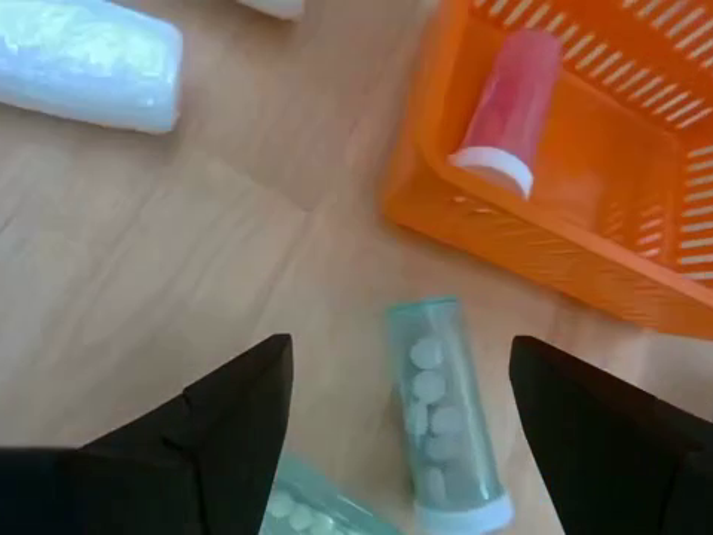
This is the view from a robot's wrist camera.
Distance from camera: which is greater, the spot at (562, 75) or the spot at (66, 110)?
spot at (562, 75)

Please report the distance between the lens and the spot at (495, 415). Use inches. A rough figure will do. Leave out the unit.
7

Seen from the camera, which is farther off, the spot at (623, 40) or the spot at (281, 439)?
spot at (623, 40)

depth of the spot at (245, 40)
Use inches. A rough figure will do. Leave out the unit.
7

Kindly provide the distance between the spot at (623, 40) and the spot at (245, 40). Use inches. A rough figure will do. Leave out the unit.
6

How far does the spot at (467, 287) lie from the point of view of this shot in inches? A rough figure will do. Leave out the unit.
8

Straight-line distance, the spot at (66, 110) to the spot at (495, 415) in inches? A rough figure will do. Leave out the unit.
7

